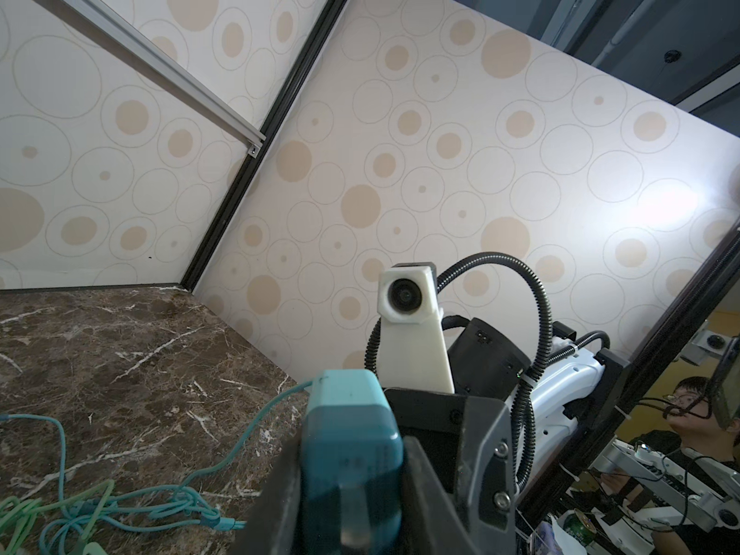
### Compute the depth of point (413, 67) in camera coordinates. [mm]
775 mm.

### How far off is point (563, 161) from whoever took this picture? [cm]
72.9 cm.

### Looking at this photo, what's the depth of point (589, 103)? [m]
0.717 m.

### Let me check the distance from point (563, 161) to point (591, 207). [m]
0.115 m.

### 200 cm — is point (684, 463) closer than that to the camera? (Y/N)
Y.

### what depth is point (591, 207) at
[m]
0.722 m.

